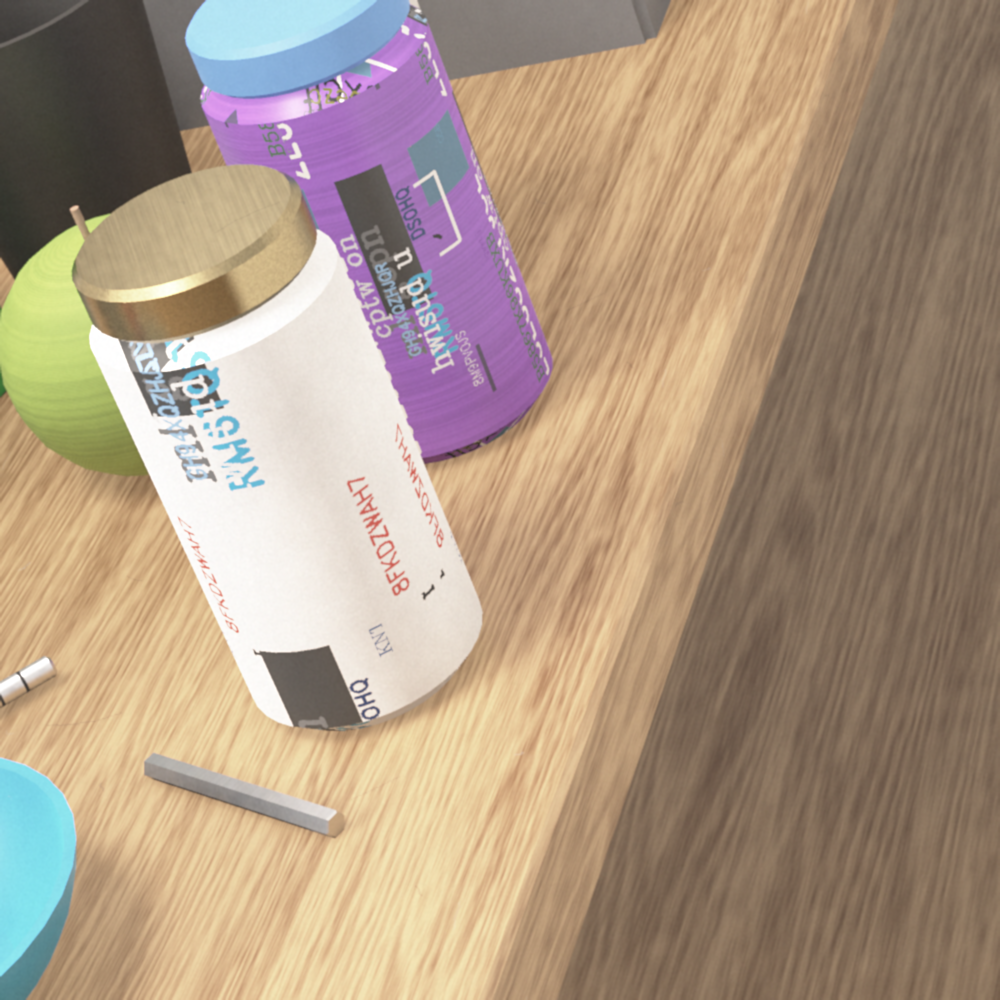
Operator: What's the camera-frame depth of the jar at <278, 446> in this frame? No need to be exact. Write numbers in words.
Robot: seven hundred fifty-three millimetres
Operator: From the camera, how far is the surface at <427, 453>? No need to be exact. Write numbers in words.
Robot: eight hundred ninety millimetres
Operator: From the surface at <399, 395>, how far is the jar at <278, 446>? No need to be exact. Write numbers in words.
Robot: one hundred thirty-one millimetres
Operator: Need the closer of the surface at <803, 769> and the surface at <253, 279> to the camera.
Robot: the surface at <253, 279>
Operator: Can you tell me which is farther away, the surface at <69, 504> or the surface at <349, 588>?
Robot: the surface at <69, 504>
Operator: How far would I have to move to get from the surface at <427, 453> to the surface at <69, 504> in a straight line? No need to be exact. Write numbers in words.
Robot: one hundred twenty-two millimetres
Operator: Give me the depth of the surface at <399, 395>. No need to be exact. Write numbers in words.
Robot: eight hundred eighty millimetres
